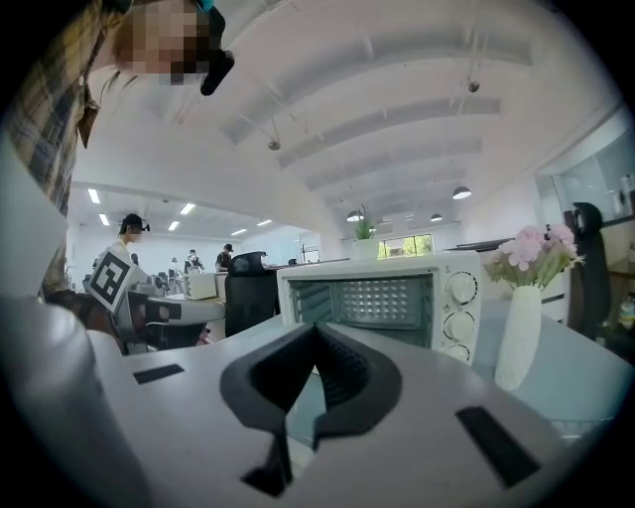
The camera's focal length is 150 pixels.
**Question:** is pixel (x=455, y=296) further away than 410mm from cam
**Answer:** no

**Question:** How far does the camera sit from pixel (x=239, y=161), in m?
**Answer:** 2.515m

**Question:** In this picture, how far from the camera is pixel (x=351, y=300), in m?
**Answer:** 0.531m

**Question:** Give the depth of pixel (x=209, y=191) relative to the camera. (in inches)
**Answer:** 83.1in

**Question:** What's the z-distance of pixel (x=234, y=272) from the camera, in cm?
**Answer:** 104.2cm

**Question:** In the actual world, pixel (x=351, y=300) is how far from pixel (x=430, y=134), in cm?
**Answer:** 385.3cm

